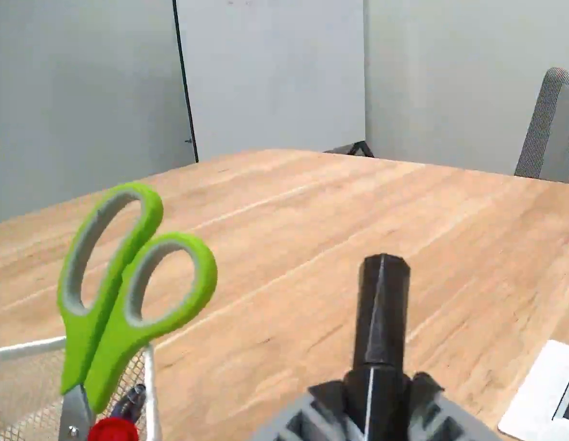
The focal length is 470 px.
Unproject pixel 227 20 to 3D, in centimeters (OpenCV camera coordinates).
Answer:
(-26.5, -89.6, 215.9)

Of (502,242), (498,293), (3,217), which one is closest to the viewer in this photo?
(498,293)

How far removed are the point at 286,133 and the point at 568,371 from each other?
2305 mm

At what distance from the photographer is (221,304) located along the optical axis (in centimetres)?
46.1

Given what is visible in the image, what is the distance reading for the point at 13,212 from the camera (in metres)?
1.96

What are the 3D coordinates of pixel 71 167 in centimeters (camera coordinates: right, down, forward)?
(-91.4, -23.0, 210.1)

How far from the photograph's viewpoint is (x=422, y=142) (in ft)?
9.05

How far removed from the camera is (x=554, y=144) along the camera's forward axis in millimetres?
918

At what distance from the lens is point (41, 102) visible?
1962mm

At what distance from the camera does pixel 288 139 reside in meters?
2.55

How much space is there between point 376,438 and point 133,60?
2337 mm

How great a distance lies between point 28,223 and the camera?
2.452 ft

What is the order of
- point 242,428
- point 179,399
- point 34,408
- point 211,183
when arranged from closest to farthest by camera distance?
point 34,408
point 242,428
point 179,399
point 211,183

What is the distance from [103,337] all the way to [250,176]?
687mm

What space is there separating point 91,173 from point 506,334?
2.10m

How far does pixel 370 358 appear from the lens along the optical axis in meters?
0.12

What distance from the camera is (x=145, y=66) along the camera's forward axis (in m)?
2.23

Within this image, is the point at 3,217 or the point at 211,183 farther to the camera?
the point at 3,217

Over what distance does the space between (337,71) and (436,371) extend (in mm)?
2549

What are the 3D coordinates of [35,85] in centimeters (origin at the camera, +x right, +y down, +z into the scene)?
(-99.6, -54.1, 193.2)

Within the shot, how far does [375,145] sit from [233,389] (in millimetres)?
2826

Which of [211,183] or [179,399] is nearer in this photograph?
[179,399]

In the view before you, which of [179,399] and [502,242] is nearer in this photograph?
[179,399]
